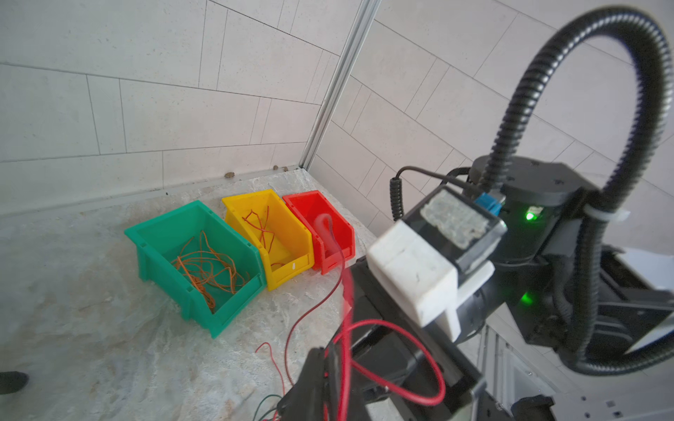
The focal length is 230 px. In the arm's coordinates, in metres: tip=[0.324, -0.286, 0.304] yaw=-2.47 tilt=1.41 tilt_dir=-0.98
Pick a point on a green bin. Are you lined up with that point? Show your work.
Green bin: at (160, 237)
Spot straight below the gripper: below the picture
Offset right in the picture: about -0.178 m
Offset up in the picture: about 0.231 m
Picture right, in the arm's axes = (cos(yaw), sin(yaw)) = (cos(-2.47), sin(-2.47)) = (-0.783, -0.622)
Picture up, in the arm's axes = (-sin(yaw), cos(yaw)) = (0.622, -0.783)
Move = offset right * picture right + offset up * picture up = -0.178 * (-0.783, -0.622) + 0.231 * (0.622, -0.783) = (0.283, -0.070) m
Target = tip + move = (0.324, -0.286) + (0.283, -0.070) = (0.607, -0.356) m
Distance to move = sqrt(0.283^2 + (-0.070)^2) = 0.292 m
Lined up (within 0.02 m)? 0.292 >= 0.02, so no
